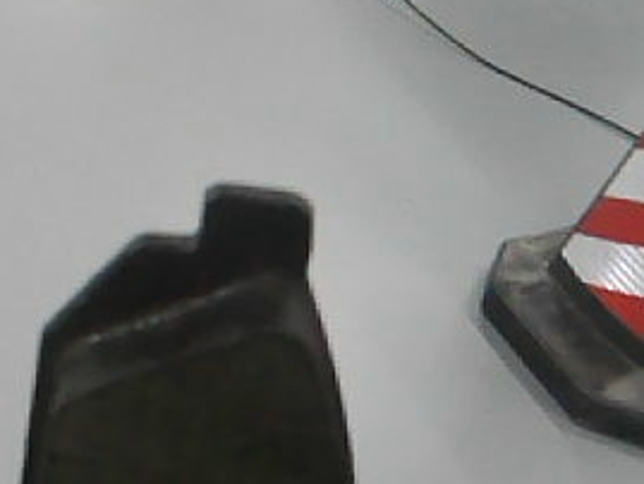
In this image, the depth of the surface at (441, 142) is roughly 204 centimetres.
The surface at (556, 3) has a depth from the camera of 251 centimetres.
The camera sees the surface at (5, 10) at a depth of 207 centimetres.
